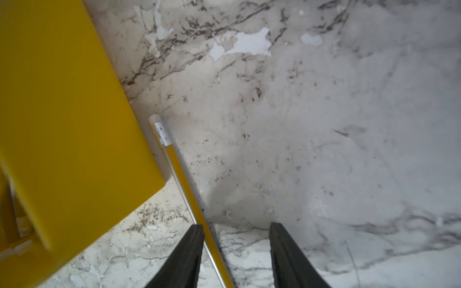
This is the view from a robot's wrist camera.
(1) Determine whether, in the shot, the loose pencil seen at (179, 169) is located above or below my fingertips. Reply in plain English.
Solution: The loose pencil seen at (179, 169) appears above the fingertips in the shot.
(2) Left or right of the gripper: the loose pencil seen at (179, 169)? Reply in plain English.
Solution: My answer: left.
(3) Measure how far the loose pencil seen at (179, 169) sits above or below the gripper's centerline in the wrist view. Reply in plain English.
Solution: Jog 3 cm up.
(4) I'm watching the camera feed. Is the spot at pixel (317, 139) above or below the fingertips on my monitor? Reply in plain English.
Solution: The spot at pixel (317, 139) appears above the fingertips in the photo.
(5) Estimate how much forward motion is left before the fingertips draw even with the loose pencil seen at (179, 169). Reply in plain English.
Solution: 2 cm from the fingertips.
